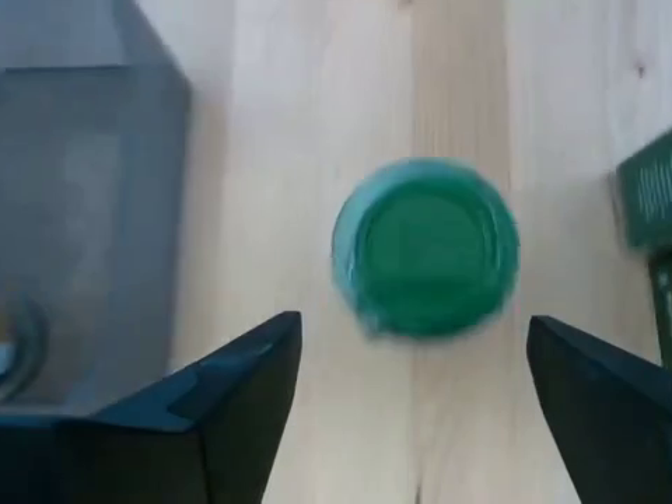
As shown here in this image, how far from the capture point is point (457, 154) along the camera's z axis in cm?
22.1

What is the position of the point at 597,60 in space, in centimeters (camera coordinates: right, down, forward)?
(13.2, -9.6, 21.9)

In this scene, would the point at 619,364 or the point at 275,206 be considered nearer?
the point at 619,364

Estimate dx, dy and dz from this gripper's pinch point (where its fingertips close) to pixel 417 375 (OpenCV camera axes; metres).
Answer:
(0.020, 0.037, 0.099)

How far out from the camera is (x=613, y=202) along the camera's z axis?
204mm

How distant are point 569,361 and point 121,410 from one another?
7.6 centimetres

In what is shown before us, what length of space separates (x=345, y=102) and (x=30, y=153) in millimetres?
169

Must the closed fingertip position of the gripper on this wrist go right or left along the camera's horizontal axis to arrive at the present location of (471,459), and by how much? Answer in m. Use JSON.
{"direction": "right", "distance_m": 0.043}

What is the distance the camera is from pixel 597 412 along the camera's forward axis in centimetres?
7.4

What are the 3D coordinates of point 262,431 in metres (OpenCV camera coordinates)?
(-0.013, 0.032, 0.082)

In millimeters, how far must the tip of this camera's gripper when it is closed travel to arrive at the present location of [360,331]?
107

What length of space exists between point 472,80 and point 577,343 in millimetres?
180

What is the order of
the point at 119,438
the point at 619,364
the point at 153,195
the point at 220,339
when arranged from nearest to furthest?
1. the point at 119,438
2. the point at 619,364
3. the point at 153,195
4. the point at 220,339

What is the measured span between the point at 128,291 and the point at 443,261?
0.180m

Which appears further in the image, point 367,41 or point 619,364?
point 367,41

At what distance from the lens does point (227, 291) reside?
226mm

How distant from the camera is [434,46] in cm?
23.2

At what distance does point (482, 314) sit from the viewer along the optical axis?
0.339ft

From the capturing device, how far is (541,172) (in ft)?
0.702

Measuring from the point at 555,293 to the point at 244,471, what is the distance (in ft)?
0.574

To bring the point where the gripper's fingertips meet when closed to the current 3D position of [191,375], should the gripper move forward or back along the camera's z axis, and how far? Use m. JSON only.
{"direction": "back", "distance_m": 0.033}

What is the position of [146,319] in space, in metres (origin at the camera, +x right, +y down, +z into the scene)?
(-0.081, 0.029, 0.200)

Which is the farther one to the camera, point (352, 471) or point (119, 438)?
point (352, 471)

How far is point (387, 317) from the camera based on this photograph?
0.107m

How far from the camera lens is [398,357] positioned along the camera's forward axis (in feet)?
0.687

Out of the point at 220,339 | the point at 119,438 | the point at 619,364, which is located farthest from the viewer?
the point at 220,339

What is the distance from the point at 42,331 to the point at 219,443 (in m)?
0.206
